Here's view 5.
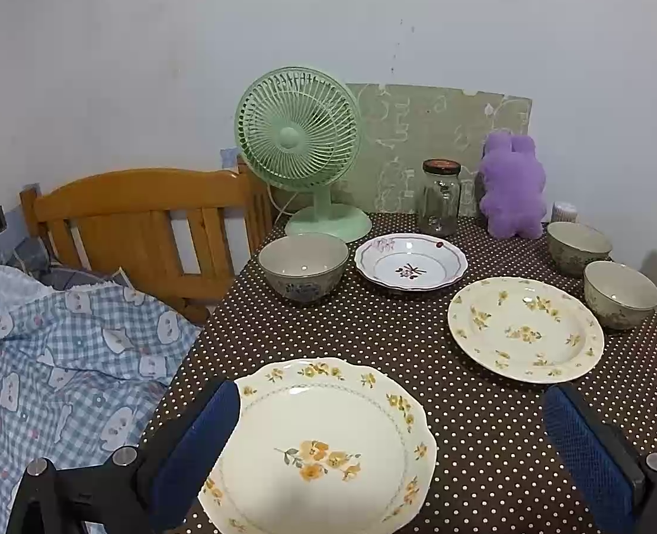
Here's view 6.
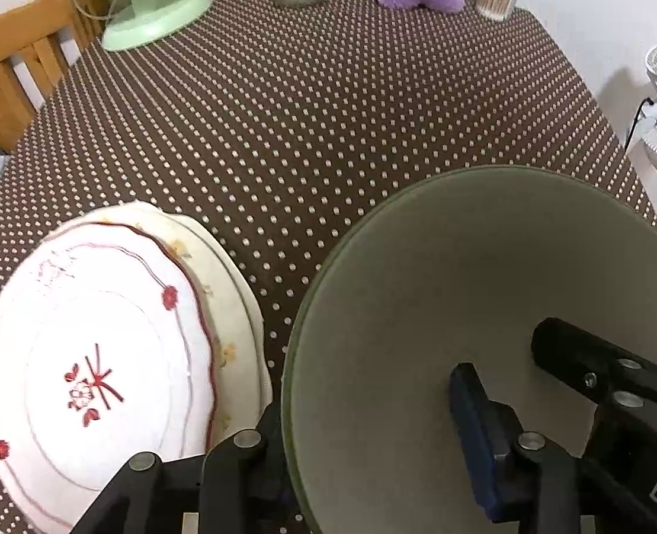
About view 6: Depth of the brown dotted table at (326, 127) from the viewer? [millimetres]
About 278 millimeters.
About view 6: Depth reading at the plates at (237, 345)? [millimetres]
160 millimeters.
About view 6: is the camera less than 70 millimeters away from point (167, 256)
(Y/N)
N
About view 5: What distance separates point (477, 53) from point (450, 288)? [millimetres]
About 481 millimeters apart.
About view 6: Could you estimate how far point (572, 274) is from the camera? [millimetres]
101 millimeters from the camera.
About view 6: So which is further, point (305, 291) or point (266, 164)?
Probably point (266, 164).
